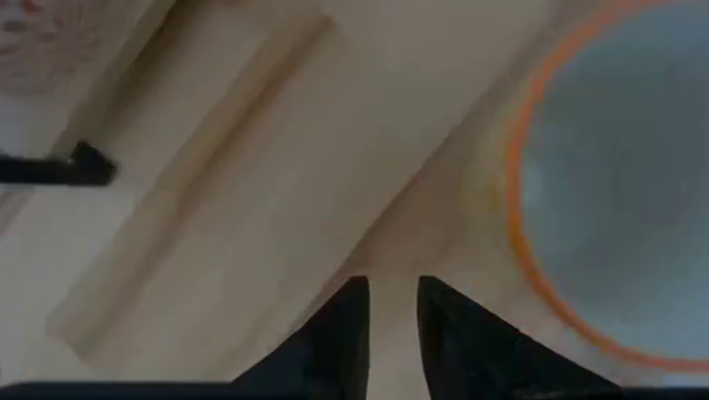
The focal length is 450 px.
From the lens, point [274, 205] is about 20.6 cm away.
Looking at point [64, 155] and point [89, 140], what sits nearer the lens is point [64, 155].
From the viewpoint of this photo, point [427, 71] is 20.2 cm away.
Point [319, 126] has a depth from the camera of 20.5 cm.
Point [506, 229] appears at a camera distance of 20.1 cm.
The camera is separated from point [463, 247] by 20.2 cm.
The vector from point [319, 126] to point [506, 229] has a length of 9.6 cm.
